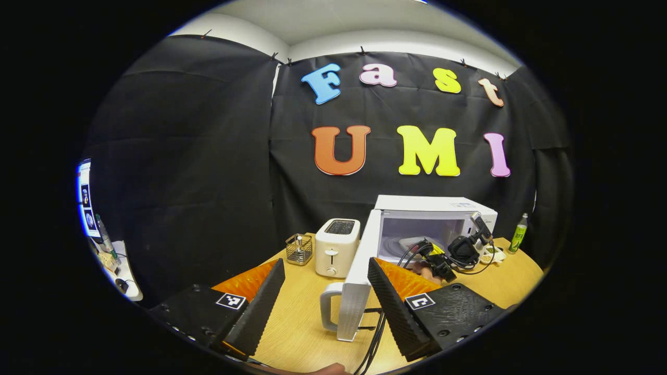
Question: Depth-wise, the surface at 440,292 or the surface at 466,170: which comes first?
Answer: the surface at 440,292

Question: closer to camera: the surface at 359,293 or the surface at 461,136?
Answer: the surface at 359,293

Question: The surface at 352,80 — depth?
Answer: 81.1 cm

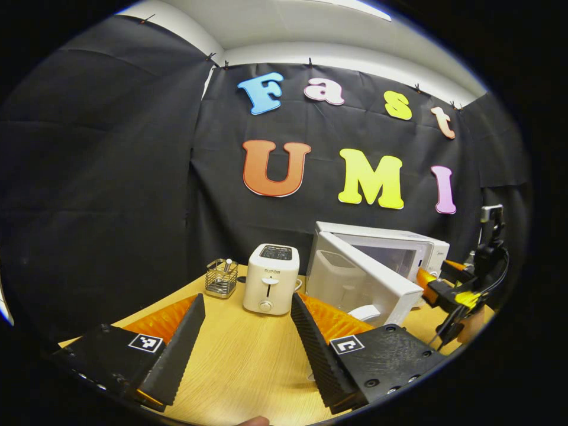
Question: Depth-wise, the surface at 178,331 or the surface at 130,141: which comes first?
Answer: the surface at 178,331

Question: closer to camera: the surface at 181,125 or the surface at 143,251?
Answer: the surface at 143,251

Question: The surface at 125,300 — depth?
Answer: 50.2 cm

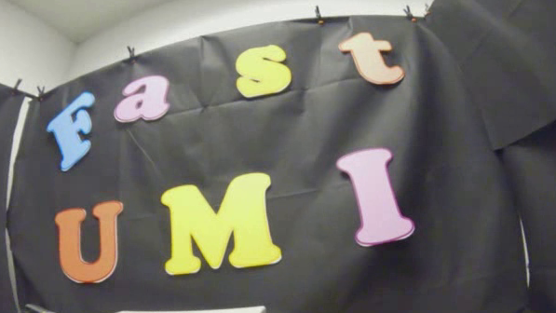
Question: Depth-wise, the surface at 359,103 or the surface at 248,266: which comes first?
Answer: the surface at 248,266

Question: closer to camera: the surface at 204,284 or the surface at 98,74?
Answer: the surface at 204,284

Question: The surface at 232,108 — depth?
Answer: 99.2 cm

